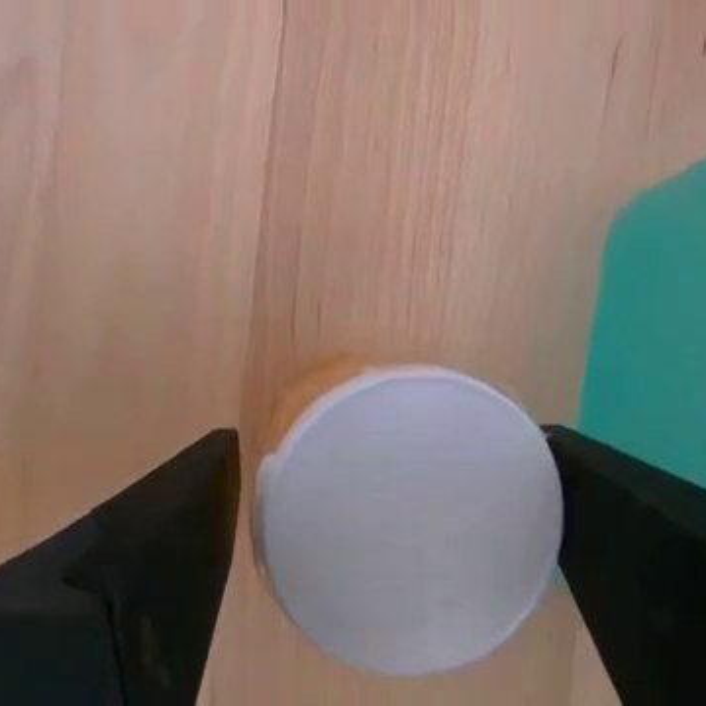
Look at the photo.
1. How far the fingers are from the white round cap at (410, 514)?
I estimate 2.2 cm.
